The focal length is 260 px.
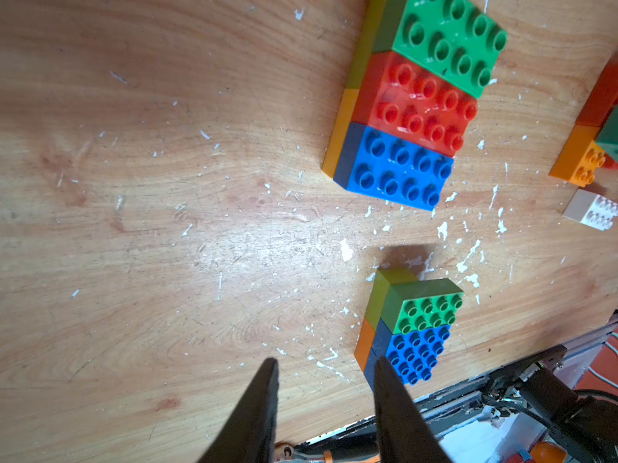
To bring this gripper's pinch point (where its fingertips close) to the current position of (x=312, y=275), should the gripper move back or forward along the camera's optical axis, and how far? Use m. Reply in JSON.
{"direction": "forward", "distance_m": 0.106}

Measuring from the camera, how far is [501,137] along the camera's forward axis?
20.5 centimetres

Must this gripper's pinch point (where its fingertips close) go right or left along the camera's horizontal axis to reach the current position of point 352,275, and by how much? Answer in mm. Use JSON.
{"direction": "right", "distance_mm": 31}

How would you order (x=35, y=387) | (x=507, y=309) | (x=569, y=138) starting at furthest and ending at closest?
(x=507, y=309)
(x=569, y=138)
(x=35, y=387)

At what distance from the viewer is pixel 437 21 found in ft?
0.37

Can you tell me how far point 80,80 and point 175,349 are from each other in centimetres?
15.7

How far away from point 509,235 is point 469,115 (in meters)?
0.19

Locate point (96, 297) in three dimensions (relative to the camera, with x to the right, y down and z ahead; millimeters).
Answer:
(-122, 35, 159)

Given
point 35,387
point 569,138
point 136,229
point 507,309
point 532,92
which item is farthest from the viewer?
point 507,309

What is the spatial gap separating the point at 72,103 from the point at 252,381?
5.27 inches

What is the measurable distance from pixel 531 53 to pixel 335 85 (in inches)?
6.33

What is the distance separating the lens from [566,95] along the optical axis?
0.683ft

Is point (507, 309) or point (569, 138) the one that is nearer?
point (569, 138)

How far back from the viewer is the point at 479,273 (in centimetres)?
27.5

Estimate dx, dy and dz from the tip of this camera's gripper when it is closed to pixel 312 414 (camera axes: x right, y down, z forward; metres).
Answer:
(-0.002, 0.134, 0.184)

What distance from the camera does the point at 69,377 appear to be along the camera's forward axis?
6.87 inches

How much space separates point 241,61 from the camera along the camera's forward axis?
0.13 meters

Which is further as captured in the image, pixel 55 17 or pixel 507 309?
pixel 507 309

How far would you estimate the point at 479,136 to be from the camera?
196 millimetres

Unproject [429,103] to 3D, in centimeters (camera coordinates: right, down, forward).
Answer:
(6.3, -6.3, 13.0)

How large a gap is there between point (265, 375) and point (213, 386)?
0.16m

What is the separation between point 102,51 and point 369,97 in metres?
0.12

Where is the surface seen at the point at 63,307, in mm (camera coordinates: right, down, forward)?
(-137, 40, 155)

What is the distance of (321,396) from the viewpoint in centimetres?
27.1

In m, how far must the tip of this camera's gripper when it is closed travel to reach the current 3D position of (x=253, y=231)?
0.10

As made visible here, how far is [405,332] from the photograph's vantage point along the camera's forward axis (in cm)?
20.1

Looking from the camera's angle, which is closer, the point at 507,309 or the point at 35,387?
the point at 35,387
